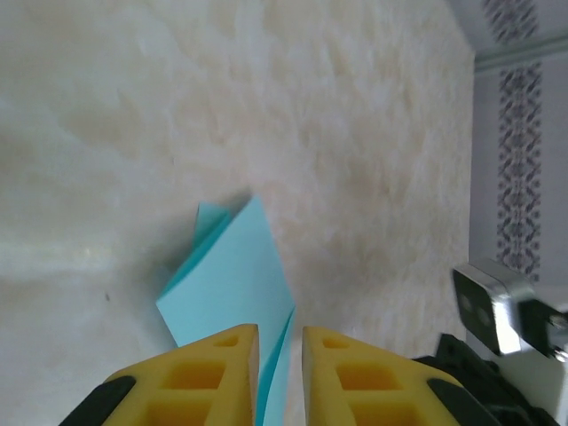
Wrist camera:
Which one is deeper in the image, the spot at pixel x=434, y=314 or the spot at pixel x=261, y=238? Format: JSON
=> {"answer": "spot at pixel x=434, y=314"}
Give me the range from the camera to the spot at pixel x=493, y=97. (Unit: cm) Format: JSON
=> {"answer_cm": 72.0}
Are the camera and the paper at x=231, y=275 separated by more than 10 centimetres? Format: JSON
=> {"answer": true}
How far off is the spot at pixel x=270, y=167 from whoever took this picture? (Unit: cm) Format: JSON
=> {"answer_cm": 23.9}
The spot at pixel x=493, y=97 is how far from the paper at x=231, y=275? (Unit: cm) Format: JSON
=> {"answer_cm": 76.0}
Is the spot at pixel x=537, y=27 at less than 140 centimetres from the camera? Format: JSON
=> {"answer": true}
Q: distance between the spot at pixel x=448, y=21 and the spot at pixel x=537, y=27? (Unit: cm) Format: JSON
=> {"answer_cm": 21.1}
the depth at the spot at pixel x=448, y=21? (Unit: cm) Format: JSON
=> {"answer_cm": 56.3}
